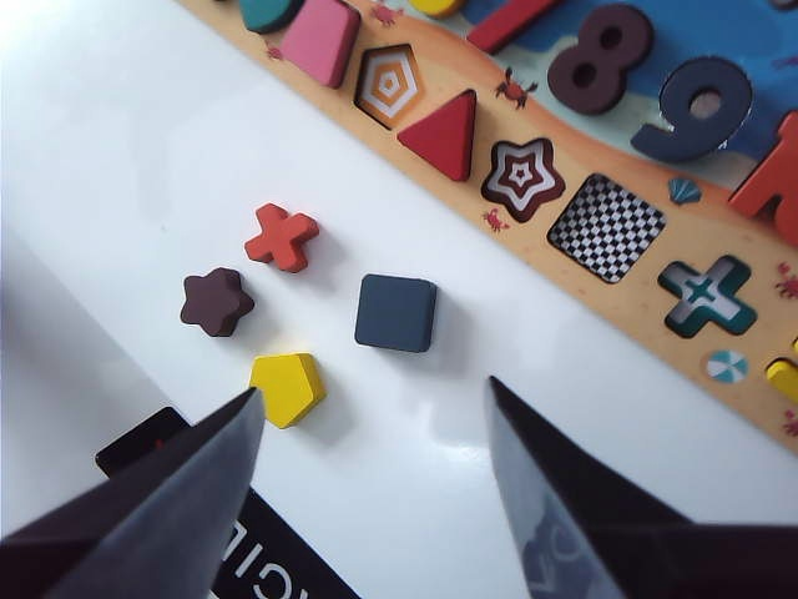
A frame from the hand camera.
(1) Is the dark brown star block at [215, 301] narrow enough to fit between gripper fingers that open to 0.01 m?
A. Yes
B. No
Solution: B
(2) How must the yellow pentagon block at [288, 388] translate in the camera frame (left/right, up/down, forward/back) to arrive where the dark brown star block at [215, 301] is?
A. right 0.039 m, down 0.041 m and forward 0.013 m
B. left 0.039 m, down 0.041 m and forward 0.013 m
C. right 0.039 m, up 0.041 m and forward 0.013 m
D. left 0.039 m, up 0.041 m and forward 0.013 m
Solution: D
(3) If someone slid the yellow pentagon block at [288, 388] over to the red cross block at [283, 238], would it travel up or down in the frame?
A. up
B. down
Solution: A
